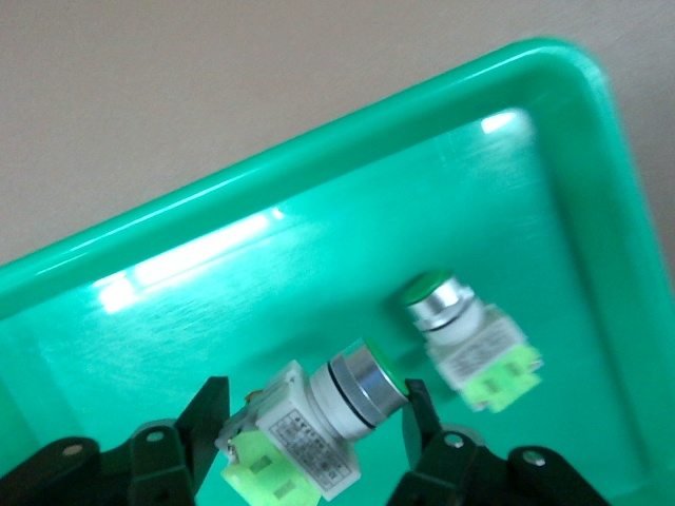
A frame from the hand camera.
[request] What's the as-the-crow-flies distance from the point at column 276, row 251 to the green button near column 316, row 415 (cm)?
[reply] Approximately 9.2 cm.
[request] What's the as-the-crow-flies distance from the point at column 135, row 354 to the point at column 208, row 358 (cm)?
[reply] Approximately 3.8 cm.
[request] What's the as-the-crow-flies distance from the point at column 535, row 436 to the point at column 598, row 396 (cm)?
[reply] Approximately 3.8 cm.
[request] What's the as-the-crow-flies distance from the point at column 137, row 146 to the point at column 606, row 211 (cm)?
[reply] Approximately 21.7 cm.
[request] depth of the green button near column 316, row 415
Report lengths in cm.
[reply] Looks like 12.7 cm.
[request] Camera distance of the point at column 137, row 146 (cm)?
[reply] About 19.4 cm from the camera.
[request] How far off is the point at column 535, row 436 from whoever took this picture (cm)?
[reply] Around 21.3 cm.
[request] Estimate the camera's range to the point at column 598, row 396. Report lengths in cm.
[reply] 20.9 cm.
